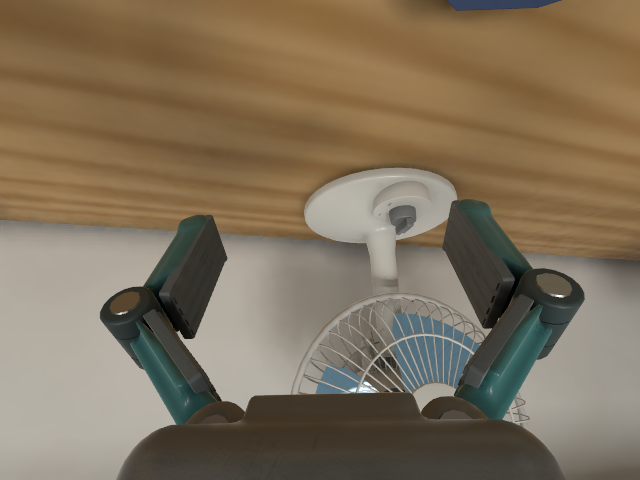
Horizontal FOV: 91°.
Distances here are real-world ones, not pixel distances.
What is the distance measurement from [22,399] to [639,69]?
0.717 meters

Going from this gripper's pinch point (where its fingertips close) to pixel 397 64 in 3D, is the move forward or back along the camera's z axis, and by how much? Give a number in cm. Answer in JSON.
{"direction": "forward", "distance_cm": 10.0}

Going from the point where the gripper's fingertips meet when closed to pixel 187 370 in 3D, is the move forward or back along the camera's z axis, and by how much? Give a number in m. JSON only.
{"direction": "back", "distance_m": 0.060}

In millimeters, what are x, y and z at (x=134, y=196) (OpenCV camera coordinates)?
(-237, -56, 405)

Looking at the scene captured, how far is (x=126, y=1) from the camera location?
191 mm

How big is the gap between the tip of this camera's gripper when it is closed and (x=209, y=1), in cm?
16.7

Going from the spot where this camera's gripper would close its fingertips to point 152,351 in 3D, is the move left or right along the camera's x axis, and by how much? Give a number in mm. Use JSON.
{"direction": "left", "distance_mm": 51}

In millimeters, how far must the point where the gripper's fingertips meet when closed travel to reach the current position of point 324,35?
155

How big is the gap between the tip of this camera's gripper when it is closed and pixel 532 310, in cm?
7.7

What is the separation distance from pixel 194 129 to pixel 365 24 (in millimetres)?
175

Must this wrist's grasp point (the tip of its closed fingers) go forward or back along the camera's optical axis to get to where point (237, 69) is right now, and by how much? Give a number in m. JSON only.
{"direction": "forward", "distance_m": 0.100}

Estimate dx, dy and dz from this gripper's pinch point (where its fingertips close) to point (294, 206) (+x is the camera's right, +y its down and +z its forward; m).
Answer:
(-0.040, -0.043, 0.307)

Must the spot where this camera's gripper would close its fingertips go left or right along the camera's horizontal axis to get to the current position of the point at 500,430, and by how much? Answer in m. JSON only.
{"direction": "right", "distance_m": 0.024}

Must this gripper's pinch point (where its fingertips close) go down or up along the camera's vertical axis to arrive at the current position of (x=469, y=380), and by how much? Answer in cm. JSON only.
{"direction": "down", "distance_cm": 3.7}

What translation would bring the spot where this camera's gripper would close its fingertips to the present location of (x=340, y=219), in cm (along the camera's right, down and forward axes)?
(2.3, -2.3, 28.7)

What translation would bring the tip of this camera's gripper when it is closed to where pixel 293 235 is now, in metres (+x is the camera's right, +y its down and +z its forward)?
(-0.050, -0.003, 0.406)

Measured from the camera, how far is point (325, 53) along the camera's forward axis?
0.743 feet

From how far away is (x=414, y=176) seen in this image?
0.357m

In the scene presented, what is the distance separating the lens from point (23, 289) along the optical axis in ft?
1.429

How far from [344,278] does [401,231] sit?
0.666ft
